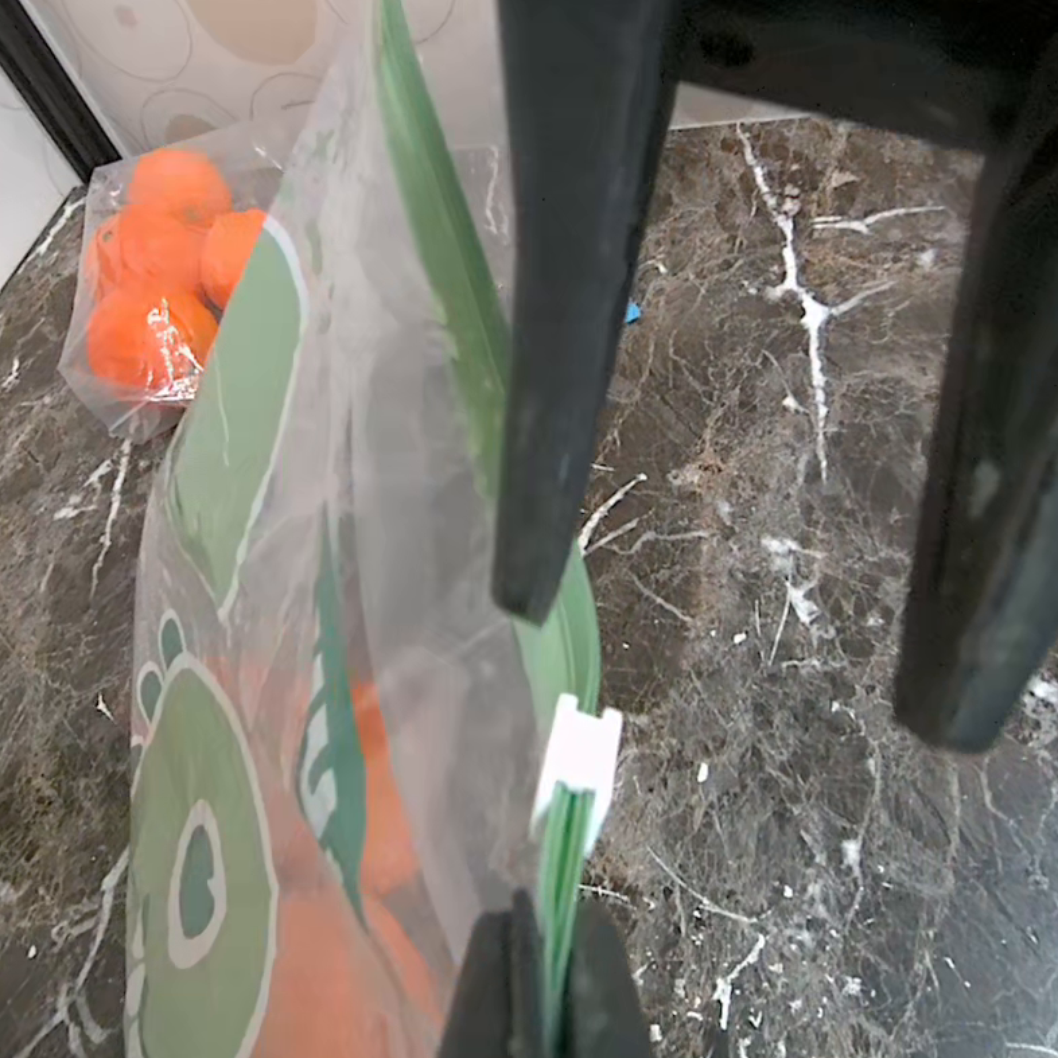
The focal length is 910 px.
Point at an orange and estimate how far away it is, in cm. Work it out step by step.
Location: (179, 181)
Opposite edges: (132, 168), (230, 200)
Apparent span = √((230 − 132)² + (200 − 168)²) = 103 px
Real span ≈ 6.5 cm
Distance from the camera = focal length × real span ÷ apparent span = 910 × 6.5 ÷ 103 = 57.4 cm
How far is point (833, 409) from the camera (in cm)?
44.5
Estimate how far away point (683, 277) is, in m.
0.52
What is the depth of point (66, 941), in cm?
38.4
